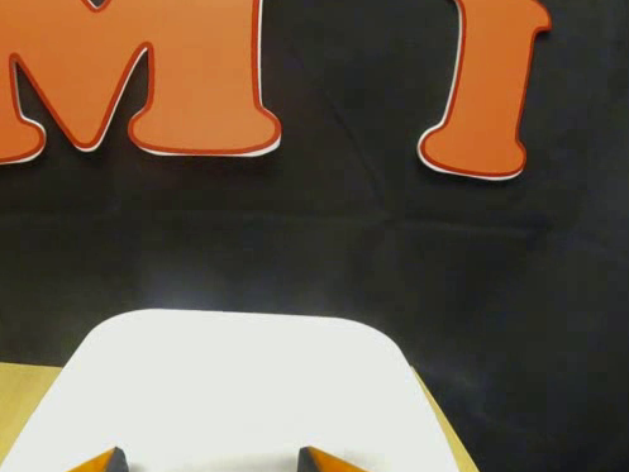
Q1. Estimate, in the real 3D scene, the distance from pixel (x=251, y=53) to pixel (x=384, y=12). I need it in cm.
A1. ~11.9 cm

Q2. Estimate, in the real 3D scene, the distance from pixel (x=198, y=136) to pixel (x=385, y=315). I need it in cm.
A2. ~28.6 cm

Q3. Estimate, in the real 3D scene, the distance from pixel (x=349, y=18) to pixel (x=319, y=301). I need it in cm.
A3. ~30.6 cm

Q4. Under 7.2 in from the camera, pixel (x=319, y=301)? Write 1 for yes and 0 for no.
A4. 0

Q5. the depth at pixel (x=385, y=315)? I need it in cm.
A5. Roughly 43.8 cm.

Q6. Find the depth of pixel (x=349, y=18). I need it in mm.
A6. Somewhere near 282 mm.

